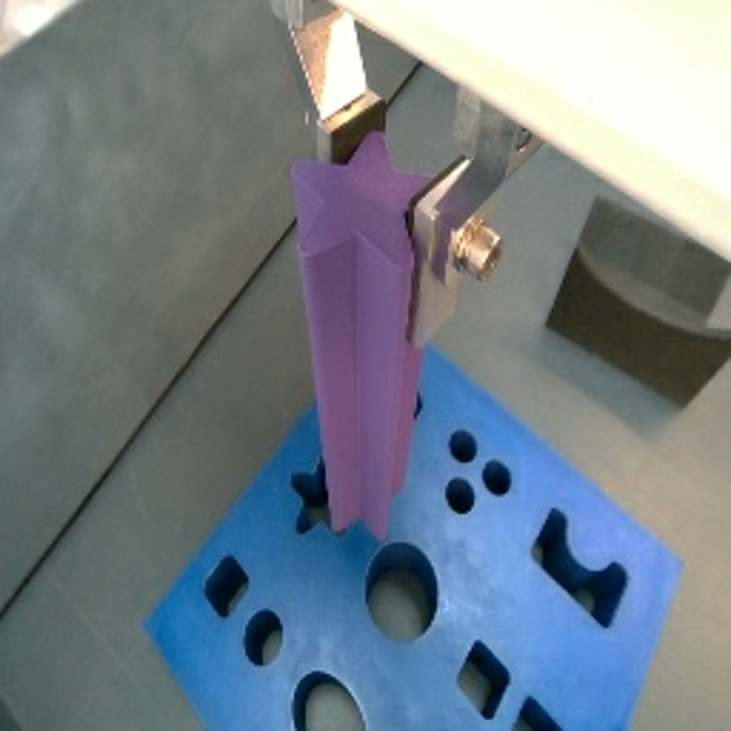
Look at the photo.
Is it the spot at pixel <432, 538> or the spot at pixel <521, 281> that's farther from the camera? Format: JSON
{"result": "spot at pixel <521, 281>"}
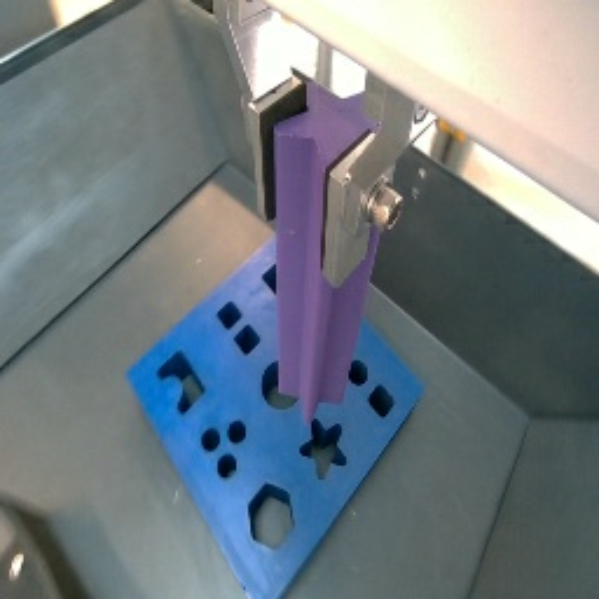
Is it the spot at pixel <171, 373> or the spot at pixel <143, 305> that's farther from the camera? Format: JSON
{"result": "spot at pixel <143, 305>"}
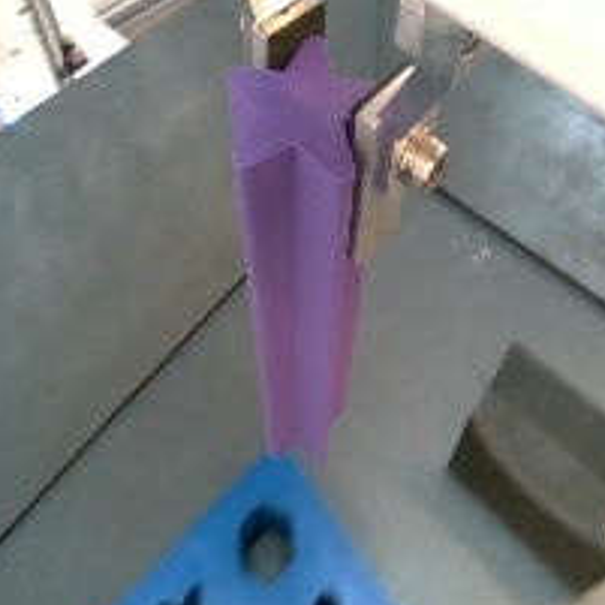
Is it the spot at pixel <600, 480> or the spot at pixel <19, 64> that's farther from the camera? Format: JSON
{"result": "spot at pixel <19, 64>"}
